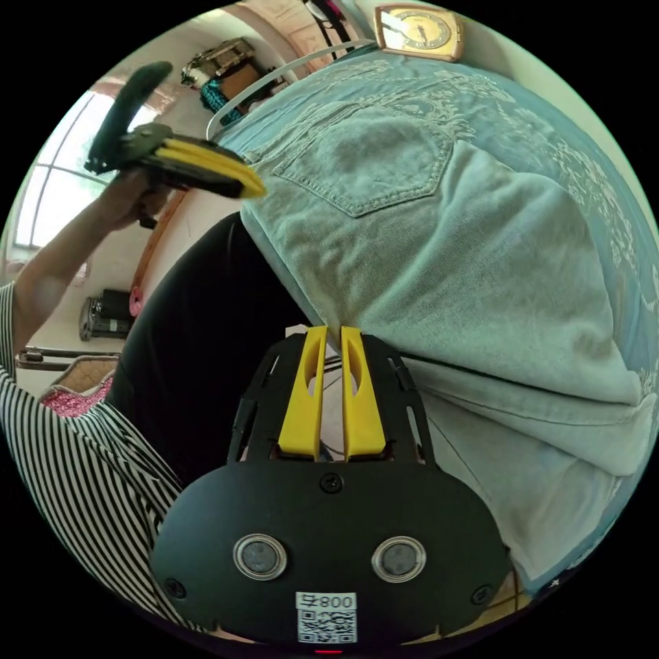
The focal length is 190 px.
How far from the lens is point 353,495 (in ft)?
0.137

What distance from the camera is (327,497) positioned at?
0.135 feet

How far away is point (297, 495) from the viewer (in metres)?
0.041
